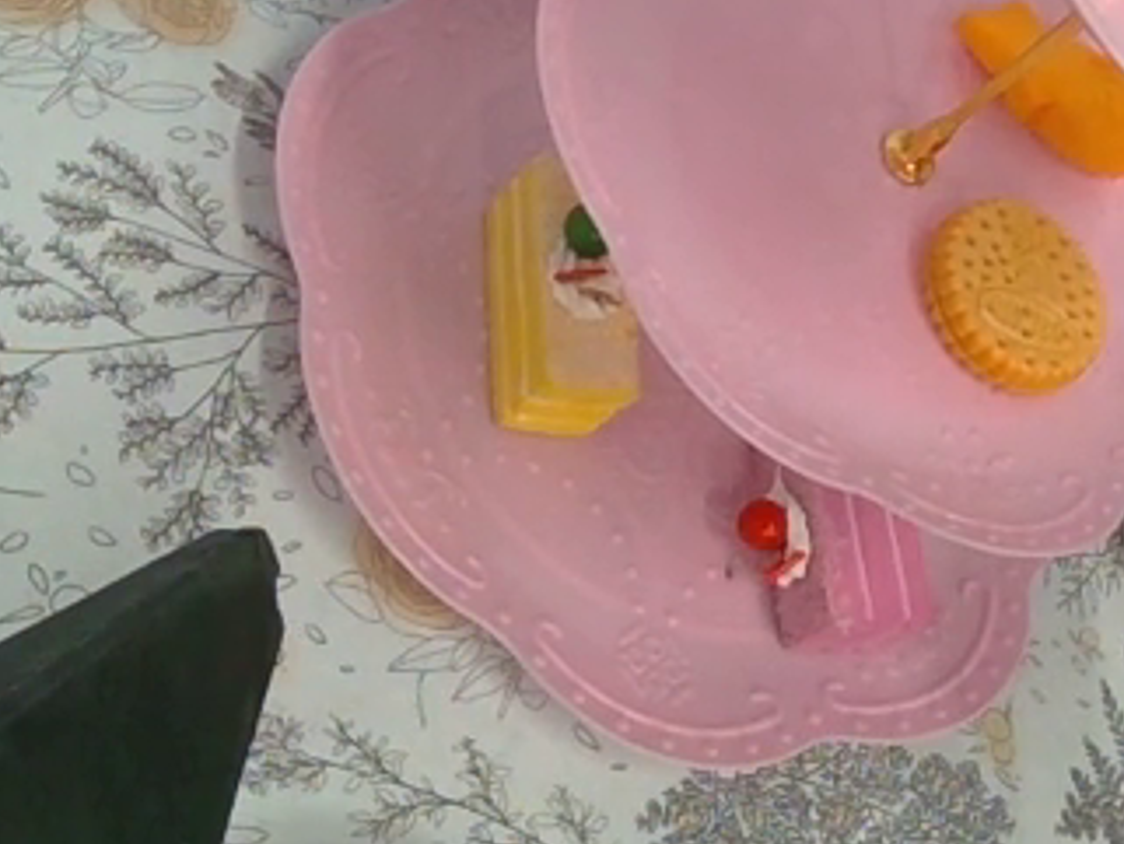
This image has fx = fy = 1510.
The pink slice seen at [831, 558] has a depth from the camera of forty centimetres.
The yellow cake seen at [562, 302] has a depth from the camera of thirty-eight centimetres.
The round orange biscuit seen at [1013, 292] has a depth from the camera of thirty-five centimetres.
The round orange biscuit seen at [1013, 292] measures five centimetres across.
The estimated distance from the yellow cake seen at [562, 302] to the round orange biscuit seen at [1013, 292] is eleven centimetres.
